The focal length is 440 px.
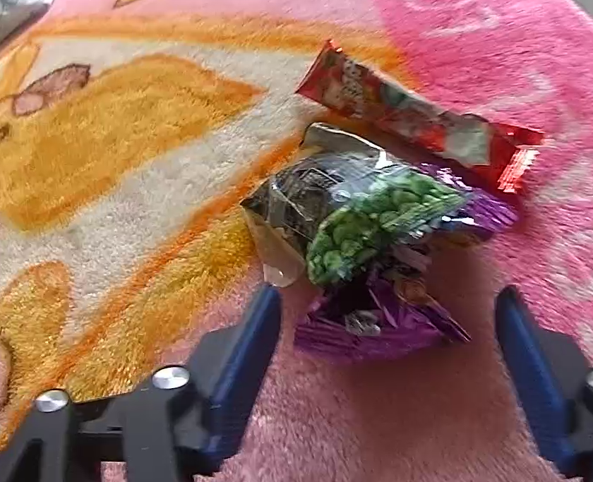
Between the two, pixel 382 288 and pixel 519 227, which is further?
pixel 519 227

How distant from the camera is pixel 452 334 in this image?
0.122 meters

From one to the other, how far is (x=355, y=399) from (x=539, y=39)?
210mm

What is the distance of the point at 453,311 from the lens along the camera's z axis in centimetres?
13.2

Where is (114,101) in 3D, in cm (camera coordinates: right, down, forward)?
(-11.3, -7.8, 23.4)

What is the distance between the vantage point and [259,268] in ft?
0.511

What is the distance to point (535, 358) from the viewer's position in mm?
80

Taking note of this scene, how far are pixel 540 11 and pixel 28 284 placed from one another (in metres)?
0.323

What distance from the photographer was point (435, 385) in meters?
0.121

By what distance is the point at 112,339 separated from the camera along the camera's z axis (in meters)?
0.153

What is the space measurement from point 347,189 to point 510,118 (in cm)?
10.0

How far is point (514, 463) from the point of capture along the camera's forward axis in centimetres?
10.3

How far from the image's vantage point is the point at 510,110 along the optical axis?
0.563ft

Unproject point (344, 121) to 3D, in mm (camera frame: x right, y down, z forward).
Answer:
(20, -53, 185)

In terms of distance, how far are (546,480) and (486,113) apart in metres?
0.151

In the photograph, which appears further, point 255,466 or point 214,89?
point 214,89

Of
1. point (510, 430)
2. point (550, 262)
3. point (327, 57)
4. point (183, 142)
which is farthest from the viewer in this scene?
point (183, 142)

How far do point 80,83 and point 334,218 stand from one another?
9.26 inches

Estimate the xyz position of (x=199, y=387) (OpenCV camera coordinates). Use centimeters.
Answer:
(-2.1, 3.0, 8.4)

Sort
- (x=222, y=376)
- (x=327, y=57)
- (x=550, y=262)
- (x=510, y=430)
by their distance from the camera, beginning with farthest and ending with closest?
(x=327, y=57) → (x=550, y=262) → (x=510, y=430) → (x=222, y=376)

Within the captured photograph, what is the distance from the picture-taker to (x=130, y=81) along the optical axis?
24.2 centimetres

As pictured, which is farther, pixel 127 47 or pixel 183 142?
pixel 127 47

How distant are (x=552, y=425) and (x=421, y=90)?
16.2 cm
